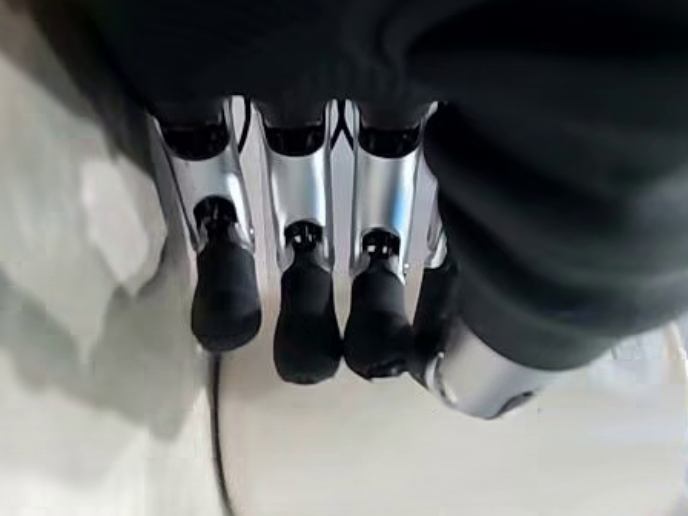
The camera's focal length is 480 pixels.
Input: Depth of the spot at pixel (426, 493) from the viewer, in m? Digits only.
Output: 0.150
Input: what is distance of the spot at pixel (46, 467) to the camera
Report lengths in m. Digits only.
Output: 0.080
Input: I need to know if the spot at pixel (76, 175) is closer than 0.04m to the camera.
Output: no
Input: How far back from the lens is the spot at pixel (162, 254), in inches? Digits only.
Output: 4.9
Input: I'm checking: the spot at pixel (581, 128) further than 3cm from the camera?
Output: yes
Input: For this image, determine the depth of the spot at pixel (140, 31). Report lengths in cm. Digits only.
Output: 7.4
